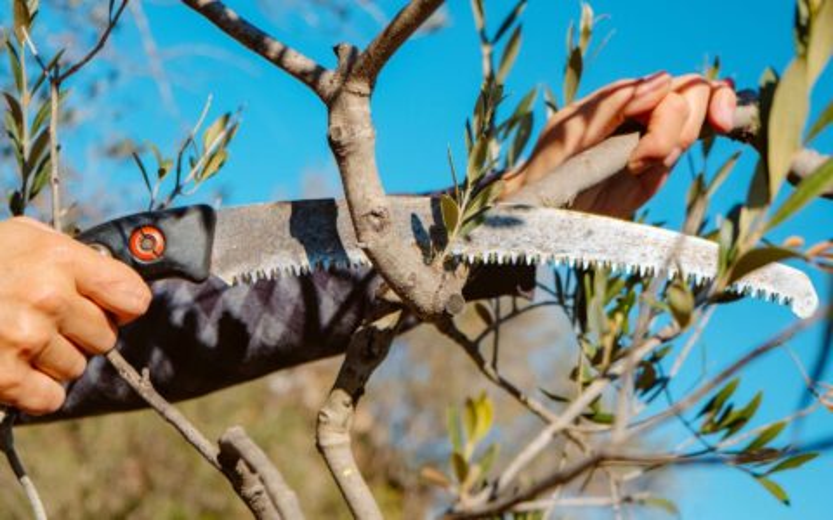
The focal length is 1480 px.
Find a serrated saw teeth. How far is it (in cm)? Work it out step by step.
Position in the image: (488, 245)
Endpoints: (217, 229), (806, 276)
Apparent size = √((806 − 217)² + (276 − 229)²) = 591 px
True size ≈ 32.0 cm
Depth = focal length × true size ÷ apparent size = 1480 × 32.0 ÷ 591 = 80.1 cm
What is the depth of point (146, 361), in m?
1.024
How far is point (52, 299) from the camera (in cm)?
81.7
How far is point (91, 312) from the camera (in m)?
0.827
